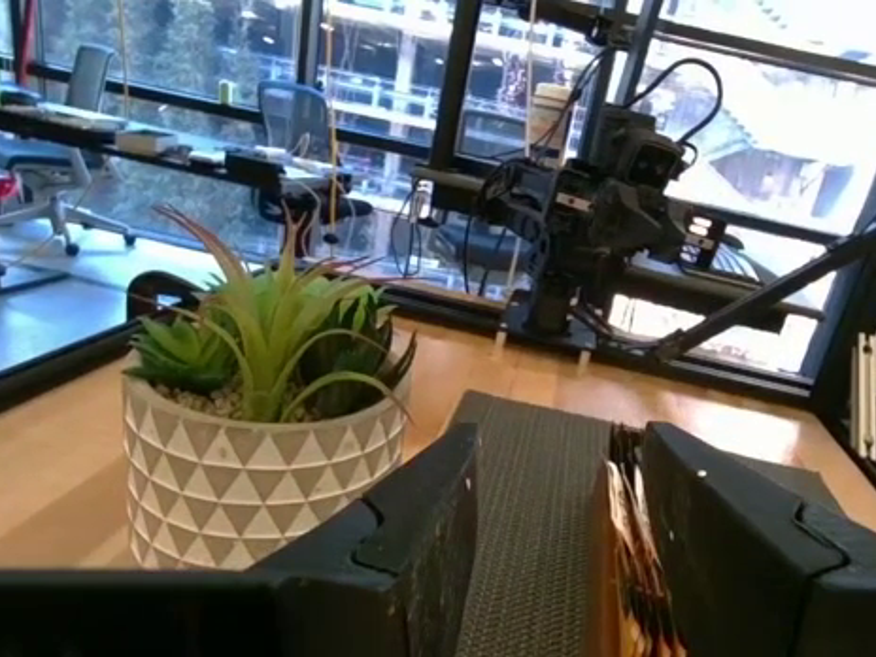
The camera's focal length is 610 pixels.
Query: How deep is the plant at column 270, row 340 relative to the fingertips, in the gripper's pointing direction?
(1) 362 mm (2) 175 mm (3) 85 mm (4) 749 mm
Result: 2
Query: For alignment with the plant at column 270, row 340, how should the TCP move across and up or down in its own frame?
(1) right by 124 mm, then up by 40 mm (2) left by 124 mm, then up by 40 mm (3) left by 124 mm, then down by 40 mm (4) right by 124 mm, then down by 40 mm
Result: 3
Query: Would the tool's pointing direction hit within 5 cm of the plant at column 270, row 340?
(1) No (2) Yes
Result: 1
